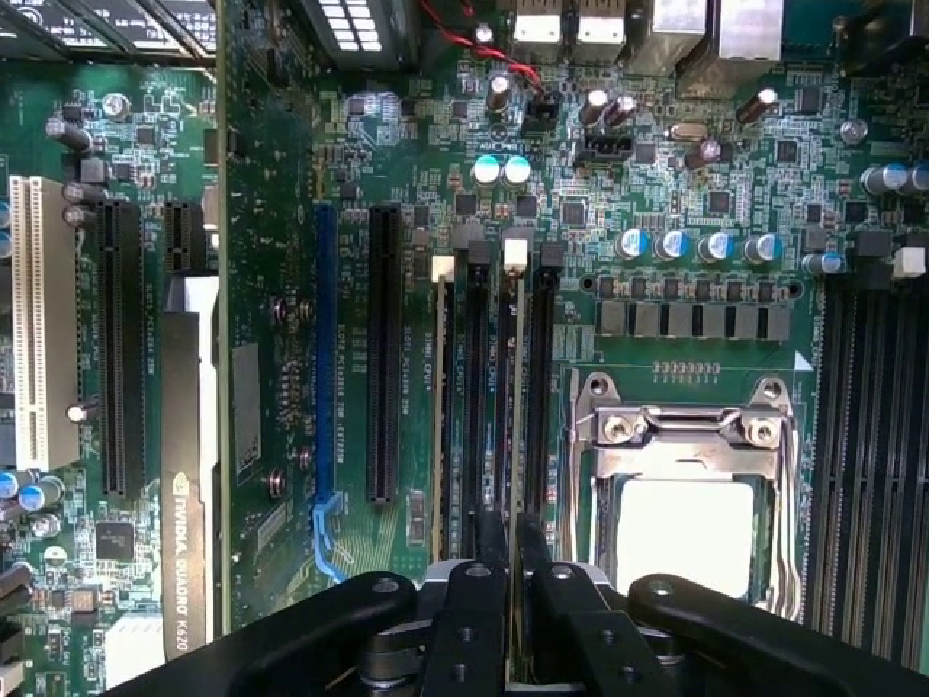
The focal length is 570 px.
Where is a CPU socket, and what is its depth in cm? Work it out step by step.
Pixel: (681, 488)
Endpoints: (592, 492), (797, 497)
Apparent size = sqrt((797 - 592)^2 + (497 - 492)^2) = 205 px
Real size: about 6.6 cm
Distance = focal length * real size / apparent size = 570 * 6.6 / 205 = 18.4 cm
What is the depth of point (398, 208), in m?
0.17
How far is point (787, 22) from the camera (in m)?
0.17
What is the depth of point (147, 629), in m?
0.18
